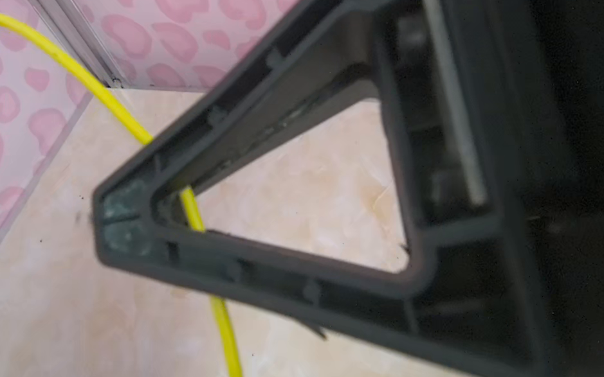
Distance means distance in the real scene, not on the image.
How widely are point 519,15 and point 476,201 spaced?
0.023 meters

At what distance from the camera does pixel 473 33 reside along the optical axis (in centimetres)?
5.6

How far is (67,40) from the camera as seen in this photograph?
58.0 cm

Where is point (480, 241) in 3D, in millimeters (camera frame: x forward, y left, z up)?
(56, -23, -6)

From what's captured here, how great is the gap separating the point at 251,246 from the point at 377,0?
42 mm

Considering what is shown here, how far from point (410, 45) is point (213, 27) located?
0.532 metres

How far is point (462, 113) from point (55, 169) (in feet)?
1.929

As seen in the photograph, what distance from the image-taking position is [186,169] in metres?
0.083

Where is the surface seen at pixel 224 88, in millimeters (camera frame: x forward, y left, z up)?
(79, 14, 17)

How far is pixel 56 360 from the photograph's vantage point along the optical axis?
0.411 metres

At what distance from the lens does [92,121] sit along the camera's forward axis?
1.898 ft

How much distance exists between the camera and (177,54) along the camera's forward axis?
0.601 meters

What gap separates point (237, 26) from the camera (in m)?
0.538

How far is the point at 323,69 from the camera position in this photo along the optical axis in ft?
0.252

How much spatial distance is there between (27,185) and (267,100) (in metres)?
0.597

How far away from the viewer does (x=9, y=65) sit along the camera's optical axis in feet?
1.721

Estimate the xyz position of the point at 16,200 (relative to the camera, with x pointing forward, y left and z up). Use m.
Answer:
(0.552, 0.363, -0.013)
